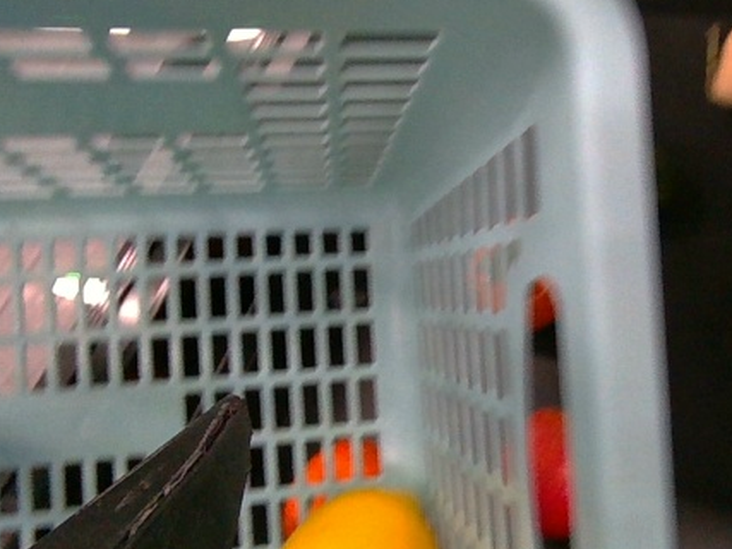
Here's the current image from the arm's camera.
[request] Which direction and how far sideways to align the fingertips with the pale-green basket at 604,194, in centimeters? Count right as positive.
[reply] 2.3
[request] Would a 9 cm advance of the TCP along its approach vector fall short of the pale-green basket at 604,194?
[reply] No
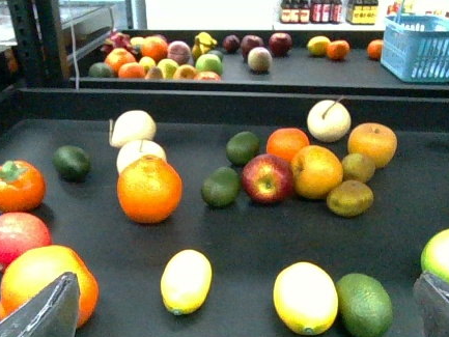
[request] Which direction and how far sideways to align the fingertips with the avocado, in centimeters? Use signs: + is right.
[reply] 15.5
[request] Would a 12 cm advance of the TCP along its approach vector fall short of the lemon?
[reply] Yes
